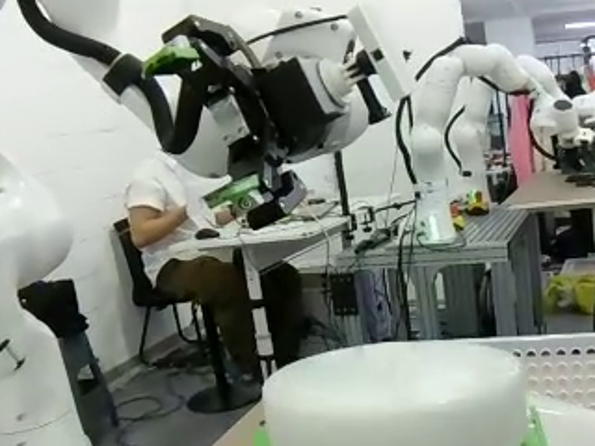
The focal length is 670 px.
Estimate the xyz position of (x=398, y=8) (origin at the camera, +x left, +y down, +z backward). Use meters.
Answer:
(-0.580, -1.307, -3.907)

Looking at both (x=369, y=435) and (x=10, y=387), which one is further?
(x=10, y=387)

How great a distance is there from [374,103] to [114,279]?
346.8cm

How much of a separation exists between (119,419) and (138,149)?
1726 mm

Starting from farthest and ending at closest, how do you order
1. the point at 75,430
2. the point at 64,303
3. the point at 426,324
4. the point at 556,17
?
the point at 556,17 > the point at 64,303 > the point at 426,324 > the point at 75,430

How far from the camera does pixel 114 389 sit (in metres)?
3.401

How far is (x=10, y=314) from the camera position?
25.29 inches

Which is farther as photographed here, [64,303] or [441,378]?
[64,303]

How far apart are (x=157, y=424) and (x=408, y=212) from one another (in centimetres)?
143.5

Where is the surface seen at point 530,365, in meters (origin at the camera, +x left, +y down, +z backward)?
(-0.180, 0.109, -0.490)

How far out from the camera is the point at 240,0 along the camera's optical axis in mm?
4355

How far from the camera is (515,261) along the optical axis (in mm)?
2241

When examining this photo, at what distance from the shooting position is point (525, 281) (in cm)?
237.1

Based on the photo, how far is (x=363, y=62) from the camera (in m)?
0.496

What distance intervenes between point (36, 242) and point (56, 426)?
19.7 cm

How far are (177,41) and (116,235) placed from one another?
3.528m

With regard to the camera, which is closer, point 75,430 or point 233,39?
point 233,39

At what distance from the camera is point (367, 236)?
255.7 cm

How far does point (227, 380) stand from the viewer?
3108 millimetres

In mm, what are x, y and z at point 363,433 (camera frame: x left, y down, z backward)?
(-11, 37, -113)

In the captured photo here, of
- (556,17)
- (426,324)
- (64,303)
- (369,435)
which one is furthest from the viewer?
(556,17)

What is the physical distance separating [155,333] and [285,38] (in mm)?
3664

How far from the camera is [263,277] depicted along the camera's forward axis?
8.290ft
